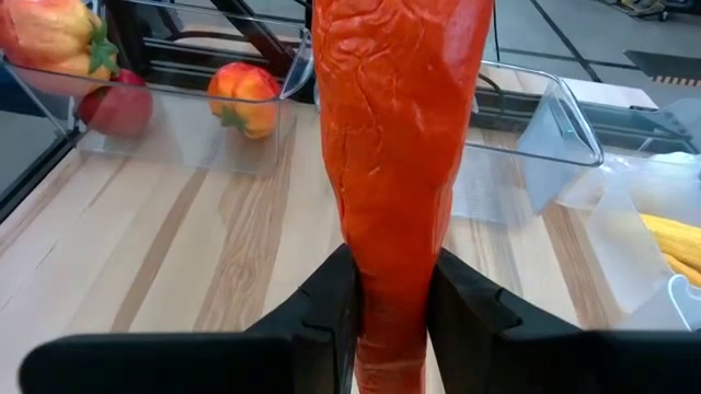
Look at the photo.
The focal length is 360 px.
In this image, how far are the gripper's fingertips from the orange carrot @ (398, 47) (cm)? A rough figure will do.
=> It measures 6 cm.
